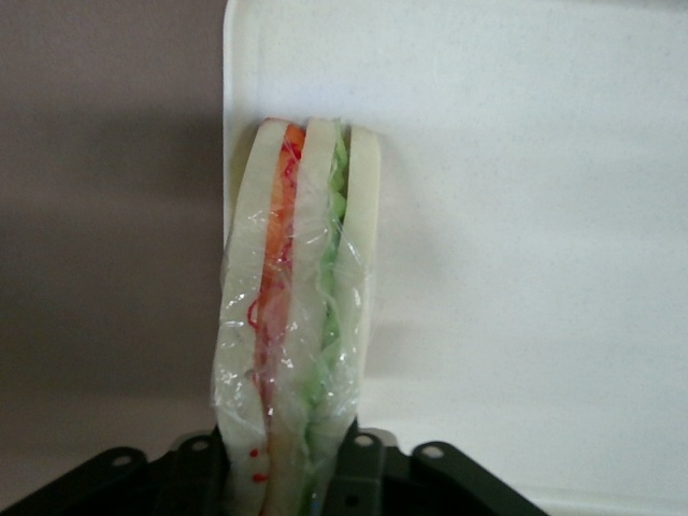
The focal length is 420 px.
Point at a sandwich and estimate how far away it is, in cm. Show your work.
Pixel: (299, 253)
Edges: (221, 311), (368, 326)
Span in the image = sqrt((368 - 221)^2 + (326 - 311)^2) = 148 px
Physical span ≈ 4.3 cm
Depth = focal length * physical span / span in the image = 420 * 4.3 / 148 = 12.2 cm
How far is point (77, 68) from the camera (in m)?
0.17
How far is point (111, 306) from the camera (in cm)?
20.5
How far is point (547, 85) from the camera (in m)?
0.16
